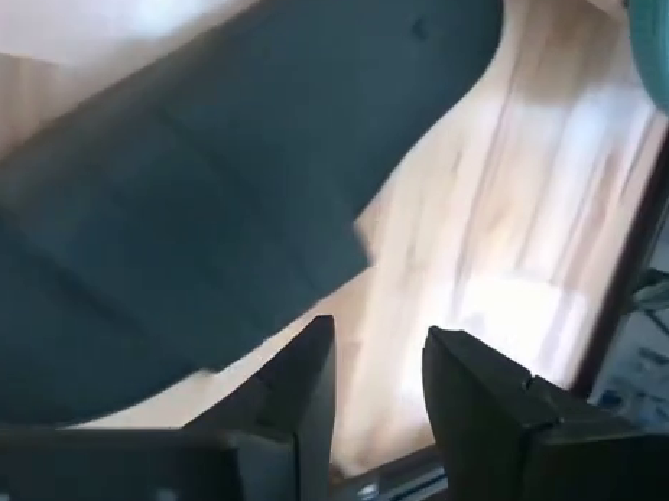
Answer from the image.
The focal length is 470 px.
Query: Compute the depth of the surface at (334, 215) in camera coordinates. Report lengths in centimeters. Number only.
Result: 19.2
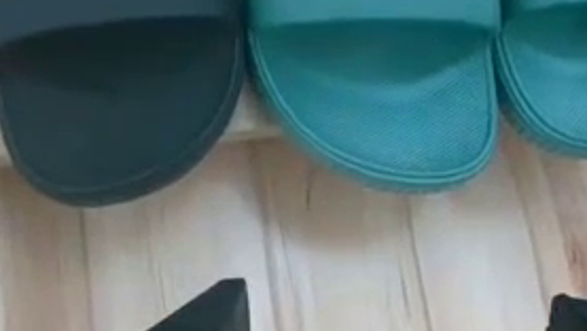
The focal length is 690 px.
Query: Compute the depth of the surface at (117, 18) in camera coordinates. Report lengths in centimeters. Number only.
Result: 23.8
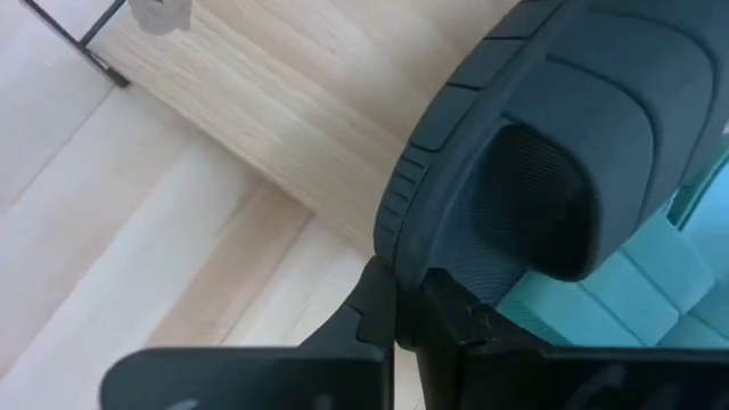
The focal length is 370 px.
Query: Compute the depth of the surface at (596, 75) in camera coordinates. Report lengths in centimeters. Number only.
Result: 9.2
